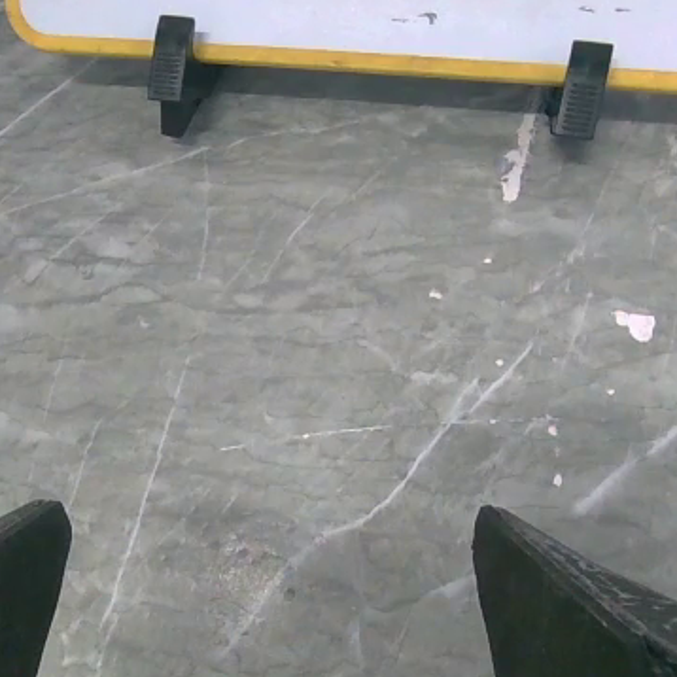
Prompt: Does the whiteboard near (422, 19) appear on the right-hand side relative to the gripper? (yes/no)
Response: yes

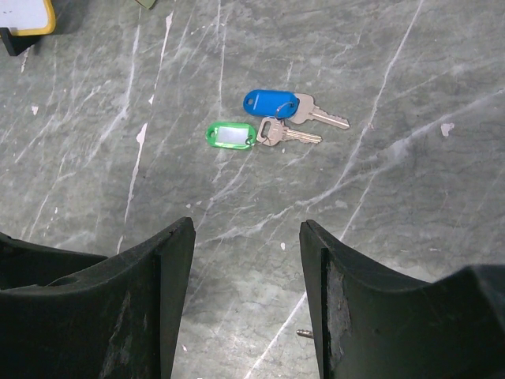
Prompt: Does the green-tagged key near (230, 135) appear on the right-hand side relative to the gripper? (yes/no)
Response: no

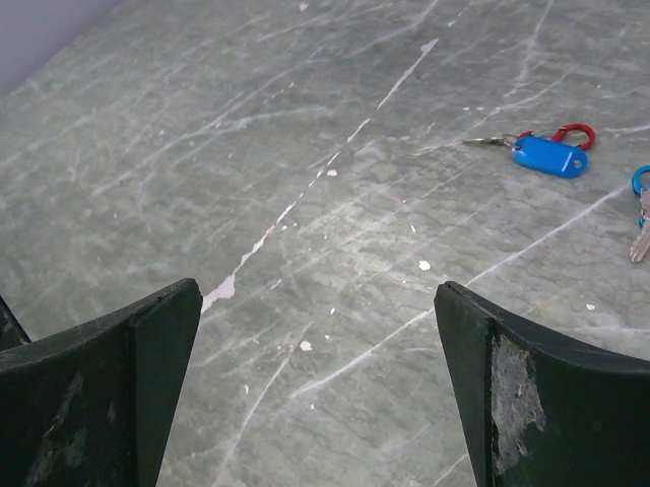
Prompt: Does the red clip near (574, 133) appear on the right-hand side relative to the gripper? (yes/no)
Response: yes

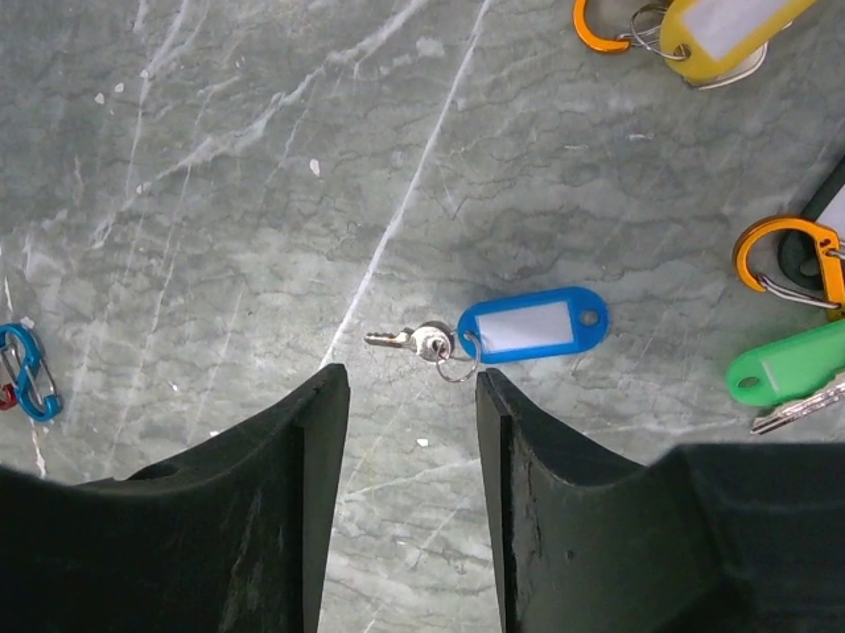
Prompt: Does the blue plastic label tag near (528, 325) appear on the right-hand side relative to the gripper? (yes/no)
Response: yes

